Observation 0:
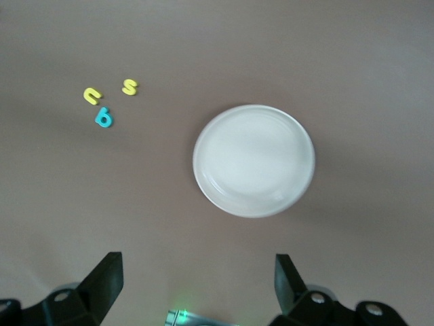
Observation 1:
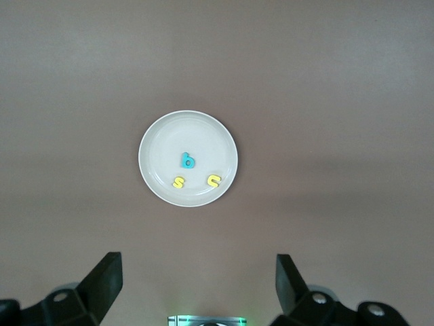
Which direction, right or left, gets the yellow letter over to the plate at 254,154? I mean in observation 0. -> right
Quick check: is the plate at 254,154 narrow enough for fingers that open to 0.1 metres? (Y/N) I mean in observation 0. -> N
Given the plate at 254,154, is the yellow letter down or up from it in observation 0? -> up
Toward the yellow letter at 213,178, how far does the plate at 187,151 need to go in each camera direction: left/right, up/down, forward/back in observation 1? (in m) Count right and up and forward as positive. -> [+0.053, -0.056, +0.010]
